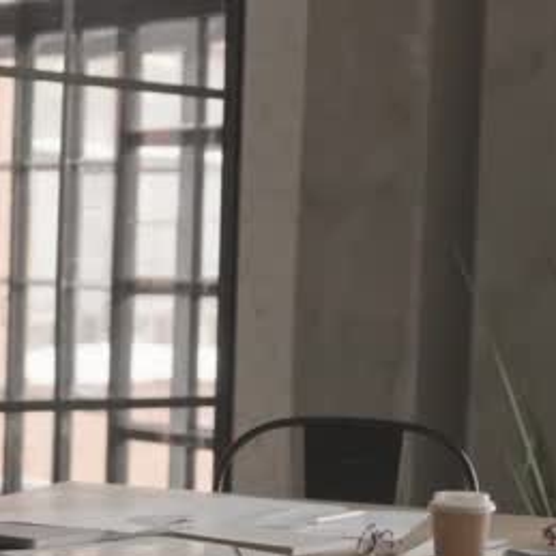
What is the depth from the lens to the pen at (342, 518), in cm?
239.9
